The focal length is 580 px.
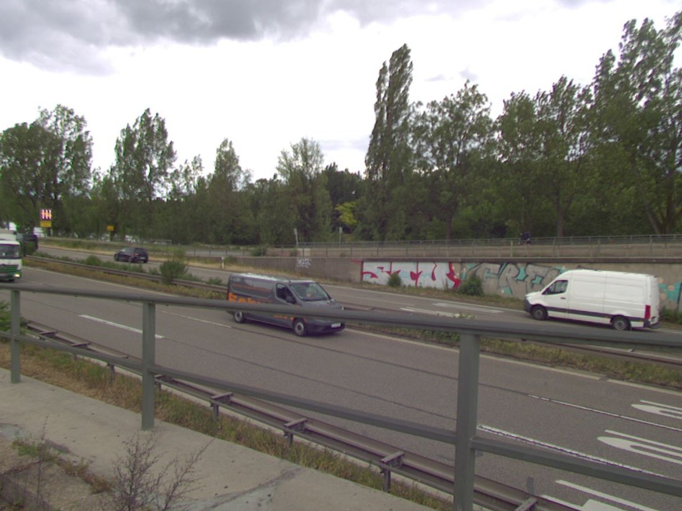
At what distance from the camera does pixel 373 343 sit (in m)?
21.1

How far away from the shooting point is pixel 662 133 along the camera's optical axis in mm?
40510

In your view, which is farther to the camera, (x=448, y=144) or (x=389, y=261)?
(x=448, y=144)

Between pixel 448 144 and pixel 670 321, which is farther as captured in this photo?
pixel 448 144

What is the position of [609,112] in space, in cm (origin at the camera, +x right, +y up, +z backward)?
(1703, 889, -3702)

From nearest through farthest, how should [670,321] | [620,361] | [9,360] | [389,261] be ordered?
[9,360], [620,361], [670,321], [389,261]

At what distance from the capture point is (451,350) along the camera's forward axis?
20.1 meters

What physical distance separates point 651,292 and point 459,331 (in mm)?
10467

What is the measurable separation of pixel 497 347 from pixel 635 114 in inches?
1252

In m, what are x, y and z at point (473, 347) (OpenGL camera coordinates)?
(4.55, -3.10, -20.11)

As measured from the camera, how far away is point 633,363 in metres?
18.0

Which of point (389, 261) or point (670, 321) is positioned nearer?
point (670, 321)

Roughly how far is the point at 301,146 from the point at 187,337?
47440 mm

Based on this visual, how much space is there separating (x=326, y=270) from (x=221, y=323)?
21.2m

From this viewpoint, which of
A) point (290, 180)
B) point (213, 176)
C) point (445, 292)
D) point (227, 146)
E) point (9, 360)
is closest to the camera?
point (9, 360)

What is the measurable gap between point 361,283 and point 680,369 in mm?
26492

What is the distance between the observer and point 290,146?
6543cm

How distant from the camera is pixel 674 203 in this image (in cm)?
4396

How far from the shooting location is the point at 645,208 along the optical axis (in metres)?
47.8

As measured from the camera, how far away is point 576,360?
18.6 metres

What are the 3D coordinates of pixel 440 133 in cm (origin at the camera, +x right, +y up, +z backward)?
(756, 909, -4420)

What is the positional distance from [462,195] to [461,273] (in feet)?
27.2

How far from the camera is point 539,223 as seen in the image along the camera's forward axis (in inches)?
2239
